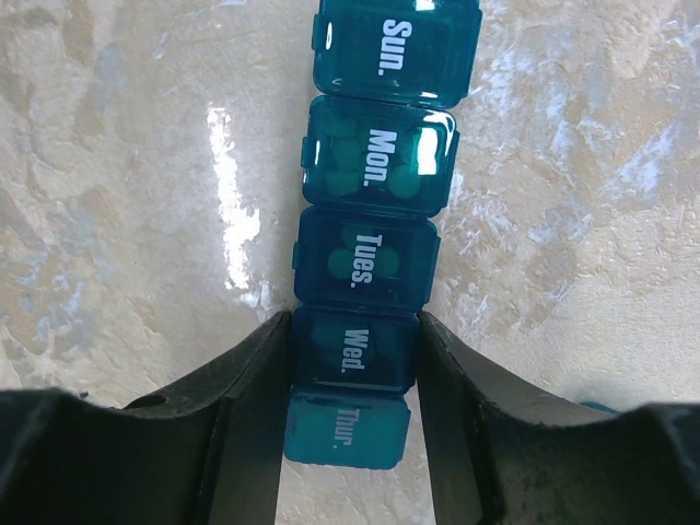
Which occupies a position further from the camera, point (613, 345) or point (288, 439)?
point (613, 345)

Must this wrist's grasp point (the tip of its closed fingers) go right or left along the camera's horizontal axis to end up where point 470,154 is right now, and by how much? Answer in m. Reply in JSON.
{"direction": "right", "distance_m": 0.037}

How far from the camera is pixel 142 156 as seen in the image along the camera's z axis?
0.436 ft

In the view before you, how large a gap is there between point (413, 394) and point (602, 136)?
0.360 ft

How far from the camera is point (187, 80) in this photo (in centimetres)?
12.7

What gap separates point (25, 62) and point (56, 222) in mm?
47

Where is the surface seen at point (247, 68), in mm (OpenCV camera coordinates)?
(-33, -59, 126)

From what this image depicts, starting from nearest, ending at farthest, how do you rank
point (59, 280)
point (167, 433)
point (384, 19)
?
point (167, 433), point (384, 19), point (59, 280)

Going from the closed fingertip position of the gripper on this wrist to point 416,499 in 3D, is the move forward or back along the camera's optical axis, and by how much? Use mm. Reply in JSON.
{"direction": "forward", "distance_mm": 31}

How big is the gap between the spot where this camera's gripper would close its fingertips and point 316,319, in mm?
25

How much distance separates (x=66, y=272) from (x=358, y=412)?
0.356 ft

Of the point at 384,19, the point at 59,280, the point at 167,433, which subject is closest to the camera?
the point at 167,433

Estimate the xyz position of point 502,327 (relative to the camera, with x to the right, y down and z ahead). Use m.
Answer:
(0.053, 0.021, 0.157)

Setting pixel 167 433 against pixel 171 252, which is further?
pixel 171 252

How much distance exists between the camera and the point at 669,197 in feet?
0.47

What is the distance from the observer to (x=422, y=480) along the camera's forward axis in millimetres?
178

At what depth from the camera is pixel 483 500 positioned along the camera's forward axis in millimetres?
73

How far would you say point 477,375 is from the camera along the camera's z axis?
91mm

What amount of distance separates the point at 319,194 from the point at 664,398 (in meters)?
0.16

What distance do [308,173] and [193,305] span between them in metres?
0.07

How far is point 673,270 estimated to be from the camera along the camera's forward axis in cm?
15.3

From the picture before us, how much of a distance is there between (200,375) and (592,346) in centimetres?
14.1

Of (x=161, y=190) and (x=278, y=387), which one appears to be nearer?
(x=278, y=387)

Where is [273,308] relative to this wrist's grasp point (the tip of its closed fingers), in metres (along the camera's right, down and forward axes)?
(-0.028, -0.004, 0.001)

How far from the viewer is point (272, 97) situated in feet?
0.42

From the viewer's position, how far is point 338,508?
0.592ft

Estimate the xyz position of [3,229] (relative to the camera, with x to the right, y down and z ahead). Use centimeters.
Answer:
(-11.5, -1.3, 13.8)
